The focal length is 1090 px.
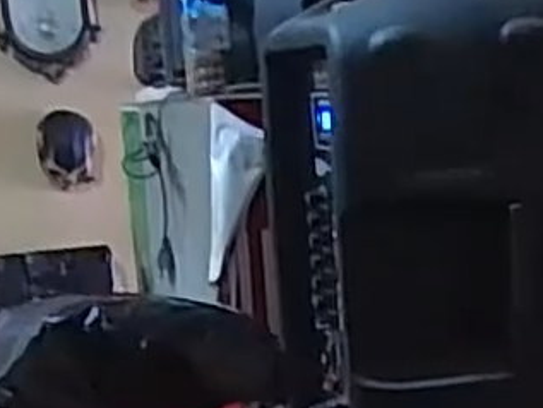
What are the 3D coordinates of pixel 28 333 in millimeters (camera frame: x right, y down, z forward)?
(-166, 89, 749)

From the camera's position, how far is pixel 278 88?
1.058 meters

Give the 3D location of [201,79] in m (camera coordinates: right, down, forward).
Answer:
(-0.103, -0.181, 1.631)

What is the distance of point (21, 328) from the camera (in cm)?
75.4

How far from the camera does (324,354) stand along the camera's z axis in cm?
106.7

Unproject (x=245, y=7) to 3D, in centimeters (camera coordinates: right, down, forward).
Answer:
(-3.7, -28.9, 164.7)

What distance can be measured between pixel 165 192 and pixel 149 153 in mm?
67

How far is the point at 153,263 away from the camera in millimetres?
1829

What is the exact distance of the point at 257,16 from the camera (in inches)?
63.98

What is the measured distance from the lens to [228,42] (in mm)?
1629

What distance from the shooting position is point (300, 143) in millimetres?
1063

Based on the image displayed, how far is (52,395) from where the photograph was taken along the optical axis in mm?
768

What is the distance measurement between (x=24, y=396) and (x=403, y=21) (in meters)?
0.413

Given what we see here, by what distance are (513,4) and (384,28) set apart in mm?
104

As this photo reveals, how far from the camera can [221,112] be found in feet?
4.830

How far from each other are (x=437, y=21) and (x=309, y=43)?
12.5cm
